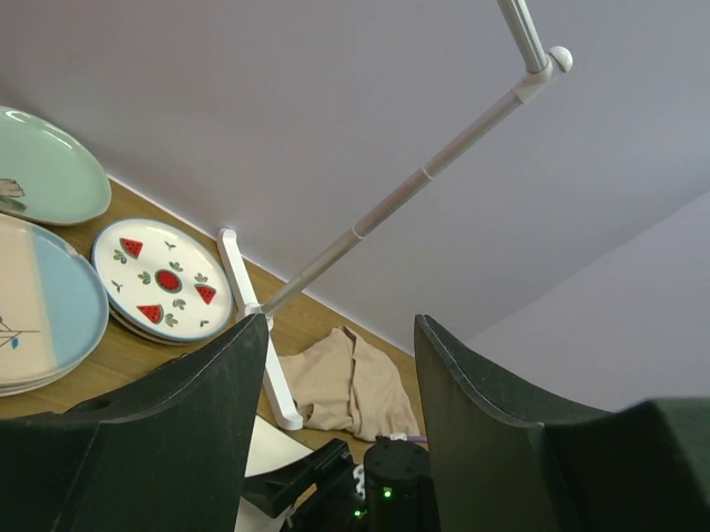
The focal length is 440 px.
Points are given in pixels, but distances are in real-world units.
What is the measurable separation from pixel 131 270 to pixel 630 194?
0.91 meters

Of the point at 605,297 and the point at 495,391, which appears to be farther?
the point at 605,297

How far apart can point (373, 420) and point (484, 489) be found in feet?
2.43

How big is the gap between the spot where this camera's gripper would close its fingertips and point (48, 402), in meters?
0.42

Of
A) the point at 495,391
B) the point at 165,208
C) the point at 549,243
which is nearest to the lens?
the point at 495,391

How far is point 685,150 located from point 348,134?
637 millimetres

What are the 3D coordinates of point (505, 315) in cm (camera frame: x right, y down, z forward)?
(36.3, 10.9, 106.7)

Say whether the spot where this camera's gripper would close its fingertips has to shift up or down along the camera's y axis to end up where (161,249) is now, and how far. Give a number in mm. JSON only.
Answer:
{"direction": "up", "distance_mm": 50}

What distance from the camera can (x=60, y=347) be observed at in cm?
43.3

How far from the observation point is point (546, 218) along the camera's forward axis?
34.37 inches

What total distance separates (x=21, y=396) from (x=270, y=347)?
333 mm

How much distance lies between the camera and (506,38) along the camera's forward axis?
624 mm

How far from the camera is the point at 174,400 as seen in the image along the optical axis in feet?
0.26

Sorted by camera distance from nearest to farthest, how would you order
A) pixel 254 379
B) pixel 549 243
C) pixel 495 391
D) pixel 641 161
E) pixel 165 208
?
pixel 495 391 < pixel 254 379 < pixel 165 208 < pixel 641 161 < pixel 549 243

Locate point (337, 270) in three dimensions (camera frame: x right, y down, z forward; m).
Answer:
(-0.041, -0.001, 0.889)

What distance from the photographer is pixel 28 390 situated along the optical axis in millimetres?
407

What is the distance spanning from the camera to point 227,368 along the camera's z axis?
0.11m

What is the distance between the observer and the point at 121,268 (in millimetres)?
566

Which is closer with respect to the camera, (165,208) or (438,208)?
(165,208)

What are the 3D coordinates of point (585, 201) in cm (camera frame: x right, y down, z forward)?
(45.1, -13.9, 85.6)

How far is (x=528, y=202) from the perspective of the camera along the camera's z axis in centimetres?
83.8

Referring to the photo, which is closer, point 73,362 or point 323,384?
point 73,362

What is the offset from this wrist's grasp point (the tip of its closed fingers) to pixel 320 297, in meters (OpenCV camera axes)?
(-0.074, 0.037, 0.781)

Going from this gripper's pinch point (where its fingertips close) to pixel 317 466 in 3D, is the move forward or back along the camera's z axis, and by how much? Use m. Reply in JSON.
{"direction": "forward", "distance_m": 0.284}

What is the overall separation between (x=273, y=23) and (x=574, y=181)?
23.53 inches

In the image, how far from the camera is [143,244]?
622mm

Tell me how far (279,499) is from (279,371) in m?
0.27
